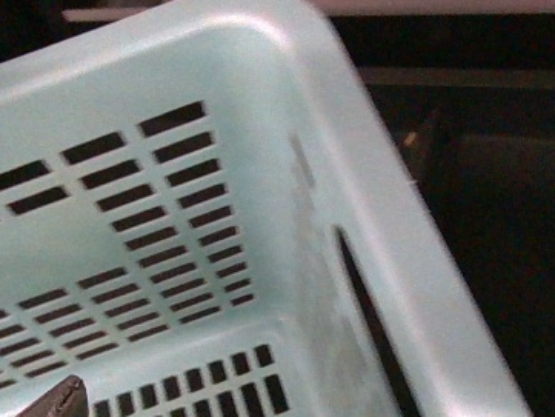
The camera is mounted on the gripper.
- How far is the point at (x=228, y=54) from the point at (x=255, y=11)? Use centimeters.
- Roughly 1.7 cm
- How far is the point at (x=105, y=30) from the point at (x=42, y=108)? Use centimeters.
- Roughly 3.4 cm
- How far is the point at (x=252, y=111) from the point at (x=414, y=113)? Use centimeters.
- Roughly 47.4 cm
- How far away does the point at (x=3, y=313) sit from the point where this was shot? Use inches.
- Roughly 11.4 in
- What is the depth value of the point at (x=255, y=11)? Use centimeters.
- Roughly 20.6 cm
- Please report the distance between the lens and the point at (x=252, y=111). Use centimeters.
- Roughly 22.7 cm
